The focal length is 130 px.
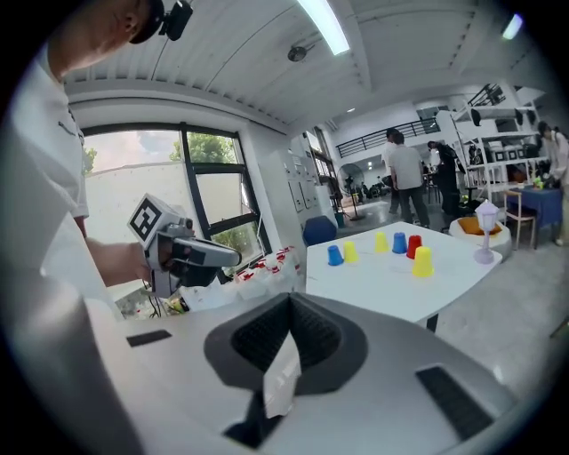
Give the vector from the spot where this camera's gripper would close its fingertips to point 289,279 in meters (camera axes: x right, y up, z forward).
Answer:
(0.008, -0.515, 1.265)

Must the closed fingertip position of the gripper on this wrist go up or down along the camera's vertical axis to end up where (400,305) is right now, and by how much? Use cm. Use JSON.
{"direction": "down", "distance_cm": 14.9}

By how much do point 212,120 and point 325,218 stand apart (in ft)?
7.077

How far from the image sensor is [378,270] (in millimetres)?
427

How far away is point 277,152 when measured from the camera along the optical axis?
169.3 cm

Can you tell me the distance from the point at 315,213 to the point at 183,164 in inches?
81.27

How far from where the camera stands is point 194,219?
140.1 centimetres

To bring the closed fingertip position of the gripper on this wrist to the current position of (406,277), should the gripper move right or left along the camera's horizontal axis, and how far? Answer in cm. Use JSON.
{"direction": "right", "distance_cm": 38.1}

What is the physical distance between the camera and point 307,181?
219.7 cm

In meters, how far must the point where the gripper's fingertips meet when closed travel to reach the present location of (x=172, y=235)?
0.189

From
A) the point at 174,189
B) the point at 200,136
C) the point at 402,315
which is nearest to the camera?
the point at 402,315

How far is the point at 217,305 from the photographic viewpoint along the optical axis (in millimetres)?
937

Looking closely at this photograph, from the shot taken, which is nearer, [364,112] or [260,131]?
[260,131]

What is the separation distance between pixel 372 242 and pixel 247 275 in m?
1.194

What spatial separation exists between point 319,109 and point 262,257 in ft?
10.313

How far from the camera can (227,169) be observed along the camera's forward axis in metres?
1.849

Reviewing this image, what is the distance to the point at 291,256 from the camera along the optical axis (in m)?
1.767

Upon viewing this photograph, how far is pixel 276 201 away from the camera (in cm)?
193.0

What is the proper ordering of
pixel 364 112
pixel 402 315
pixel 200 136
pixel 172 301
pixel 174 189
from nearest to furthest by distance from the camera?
pixel 402 315 < pixel 172 301 < pixel 174 189 < pixel 200 136 < pixel 364 112

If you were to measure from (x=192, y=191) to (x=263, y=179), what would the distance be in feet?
3.316

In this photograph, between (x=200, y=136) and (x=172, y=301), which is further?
(x=200, y=136)

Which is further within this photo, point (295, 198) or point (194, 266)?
point (295, 198)

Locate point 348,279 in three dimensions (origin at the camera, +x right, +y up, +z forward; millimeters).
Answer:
(215, -192, 442)

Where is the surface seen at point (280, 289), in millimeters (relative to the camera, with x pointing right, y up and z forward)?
(-90, -648, 1301)

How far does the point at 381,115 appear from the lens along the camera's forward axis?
15.507 ft

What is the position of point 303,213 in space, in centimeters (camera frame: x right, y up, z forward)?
(21.1, 18.4, 195.0)

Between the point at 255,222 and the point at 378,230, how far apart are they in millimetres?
1831
